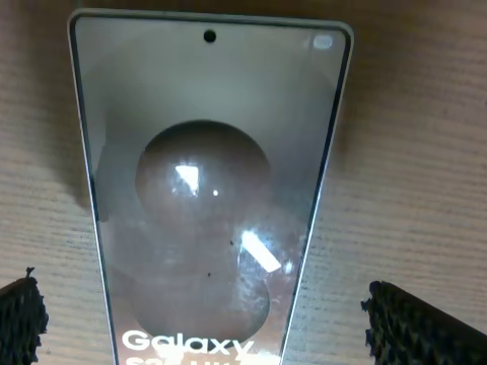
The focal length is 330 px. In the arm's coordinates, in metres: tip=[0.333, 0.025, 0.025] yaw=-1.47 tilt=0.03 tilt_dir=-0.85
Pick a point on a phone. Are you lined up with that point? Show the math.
Phone: pixel (209, 89)
Spot straight below the gripper: (209, 243)
Offset right in the picture ≈ 0.000 m
Offset up in the picture ≈ 0.054 m
Picture right, in the arm's axes = (cos(yaw), sin(yaw)) = (cos(-1.47), sin(-1.47)) = (0.101, -0.995)
Picture up, in the arm's axes = (-sin(yaw), cos(yaw)) = (0.995, 0.101)
Move = offset right · picture right + offset up · picture up = 0.000 · (0.101, -0.995) + 0.054 · (0.995, 0.101) = (0.054, 0.005) m
Goal = tip + move = (0.333, 0.025) + (0.054, 0.005) = (0.387, 0.030) m
Distance to move = √(0.054² + 0.005²) = 0.054 m
Lined up (within 0.02 m)? 0.054 ≥ 0.02, so no
